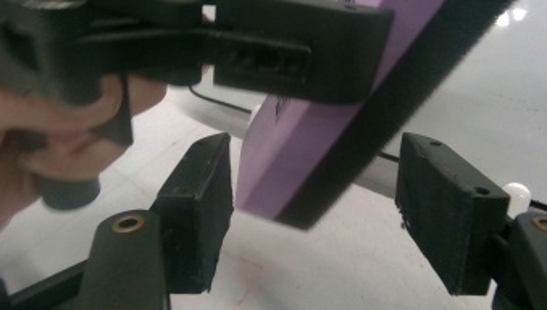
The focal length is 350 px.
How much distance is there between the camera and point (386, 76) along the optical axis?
66 mm

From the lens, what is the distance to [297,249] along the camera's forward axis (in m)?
0.20

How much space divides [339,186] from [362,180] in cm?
15.1

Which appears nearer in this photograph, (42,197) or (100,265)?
(100,265)

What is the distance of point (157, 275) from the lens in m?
0.07

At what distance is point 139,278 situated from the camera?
0.07m

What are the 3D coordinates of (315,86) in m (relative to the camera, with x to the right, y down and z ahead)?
(0.008, -0.012, 0.062)

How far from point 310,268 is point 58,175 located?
13.1 centimetres

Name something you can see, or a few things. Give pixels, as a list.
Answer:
- small white knob (517, 189)

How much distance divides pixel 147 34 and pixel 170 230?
1.99 inches

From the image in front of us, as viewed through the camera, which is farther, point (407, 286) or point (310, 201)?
point (407, 286)

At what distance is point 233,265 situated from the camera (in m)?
0.20

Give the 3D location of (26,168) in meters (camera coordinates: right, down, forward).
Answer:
(-0.086, 0.005, 0.124)

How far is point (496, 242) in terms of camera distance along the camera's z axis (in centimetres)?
8.8

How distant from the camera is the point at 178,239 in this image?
0.292 ft

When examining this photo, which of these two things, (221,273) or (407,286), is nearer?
(407,286)

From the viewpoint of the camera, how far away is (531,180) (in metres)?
0.16
